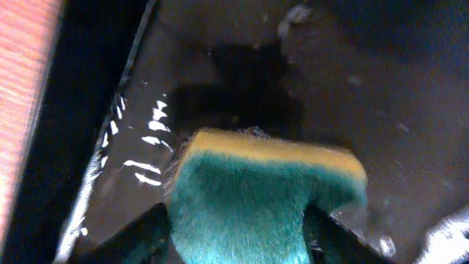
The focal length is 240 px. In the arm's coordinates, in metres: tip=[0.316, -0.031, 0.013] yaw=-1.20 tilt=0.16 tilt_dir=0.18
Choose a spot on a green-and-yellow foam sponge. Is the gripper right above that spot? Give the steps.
Green-and-yellow foam sponge: at (264, 182)
Going straight down, the gripper lands at: (234, 216)
Offset right in the image ≈ 0.010 m
Offset up in the image ≈ 0.020 m
Image right, in the arm's axes = (cos(yaw), sin(yaw)) = (cos(-1.20), sin(-1.20)) = (0.362, -0.932)
Image up, in the arm's axes = (-sin(yaw), cos(yaw)) = (0.932, 0.362)
Move = offset right × image right + offset up × image up = 0.010 × (0.362, -0.932) + 0.020 × (0.932, 0.362) = (0.022, -0.002) m
Goal = tip + move = (0.316, -0.031) + (0.022, -0.002) = (0.338, -0.033) m
Length of the move = √(0.022² + (-0.002)²) = 0.022 m
Lined up (within 0.02 m)? 0.022 ≥ 0.02, so no
